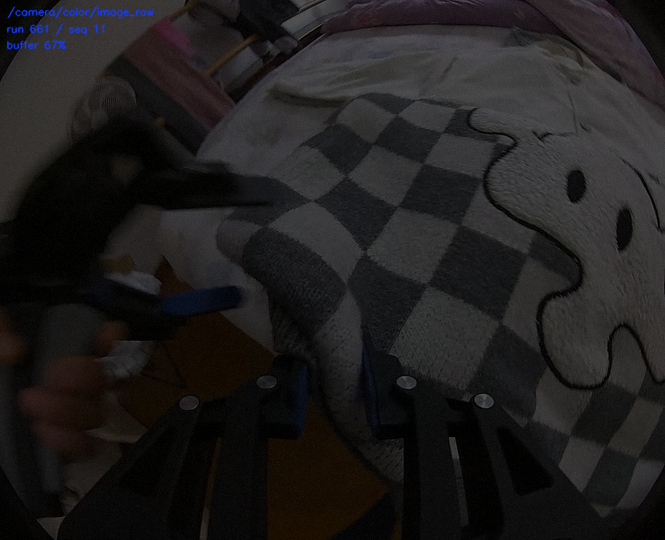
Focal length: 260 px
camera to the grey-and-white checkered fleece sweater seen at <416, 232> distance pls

about 15.7 cm

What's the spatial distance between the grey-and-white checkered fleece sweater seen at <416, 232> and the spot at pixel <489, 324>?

about 7.4 cm

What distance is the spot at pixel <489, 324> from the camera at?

about 12.1 cm

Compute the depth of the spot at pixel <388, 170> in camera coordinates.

about 19.1 cm

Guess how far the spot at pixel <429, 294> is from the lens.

about 14.0 cm

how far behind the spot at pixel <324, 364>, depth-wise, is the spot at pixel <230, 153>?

about 35.6 cm

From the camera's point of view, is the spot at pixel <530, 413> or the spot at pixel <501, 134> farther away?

the spot at pixel <501, 134>

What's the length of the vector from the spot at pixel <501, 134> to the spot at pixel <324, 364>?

about 22.4 cm

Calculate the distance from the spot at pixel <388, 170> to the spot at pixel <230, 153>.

about 39.4 cm

